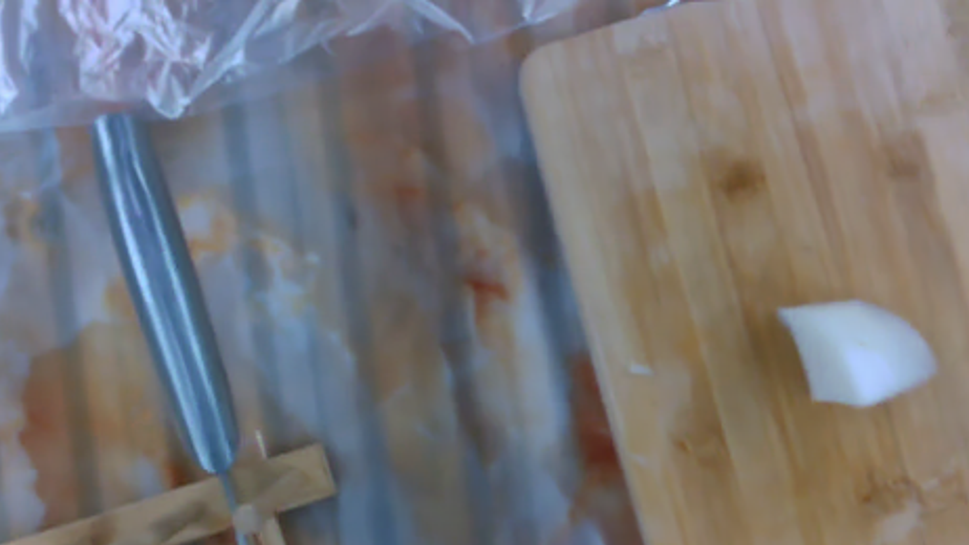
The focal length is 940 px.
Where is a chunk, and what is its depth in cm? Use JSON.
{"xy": [858, 351], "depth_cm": 31.4}
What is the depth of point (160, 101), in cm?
37.9
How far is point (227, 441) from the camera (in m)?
0.289
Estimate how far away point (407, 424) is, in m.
0.380
